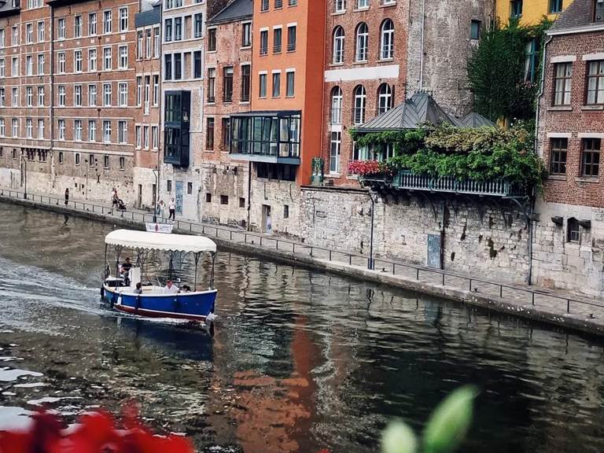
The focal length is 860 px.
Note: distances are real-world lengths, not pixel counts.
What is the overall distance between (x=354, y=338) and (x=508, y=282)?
32.1 feet

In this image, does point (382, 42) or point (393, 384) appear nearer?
point (393, 384)

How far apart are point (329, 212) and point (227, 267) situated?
699 cm

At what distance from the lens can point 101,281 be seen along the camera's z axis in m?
36.8

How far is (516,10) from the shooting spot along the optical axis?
43.1 meters

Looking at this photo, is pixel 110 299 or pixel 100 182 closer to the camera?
pixel 110 299

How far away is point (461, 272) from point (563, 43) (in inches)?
412

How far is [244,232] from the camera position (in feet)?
167

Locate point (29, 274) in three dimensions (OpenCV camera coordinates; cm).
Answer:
(-1187, 207, 3759)

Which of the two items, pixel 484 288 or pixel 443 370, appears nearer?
pixel 443 370

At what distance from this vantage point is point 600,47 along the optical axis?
30906mm

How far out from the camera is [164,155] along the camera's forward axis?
62.6 m

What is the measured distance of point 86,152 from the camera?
244 feet

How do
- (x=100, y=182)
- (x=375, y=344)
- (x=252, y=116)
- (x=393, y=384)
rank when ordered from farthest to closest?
(x=100, y=182) → (x=252, y=116) → (x=375, y=344) → (x=393, y=384)

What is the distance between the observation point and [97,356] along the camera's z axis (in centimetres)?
2450

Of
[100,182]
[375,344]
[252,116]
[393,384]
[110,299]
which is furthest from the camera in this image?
[100,182]

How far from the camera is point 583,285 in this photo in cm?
3145

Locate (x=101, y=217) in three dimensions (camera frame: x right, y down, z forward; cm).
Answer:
(-1394, -63, 5984)

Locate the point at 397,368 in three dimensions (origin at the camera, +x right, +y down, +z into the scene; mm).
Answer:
(2623, 3897, 23688)

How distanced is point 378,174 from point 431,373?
17.9 meters

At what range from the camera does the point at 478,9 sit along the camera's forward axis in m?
43.6

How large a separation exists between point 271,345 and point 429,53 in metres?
21.5

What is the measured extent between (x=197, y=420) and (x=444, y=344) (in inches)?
389
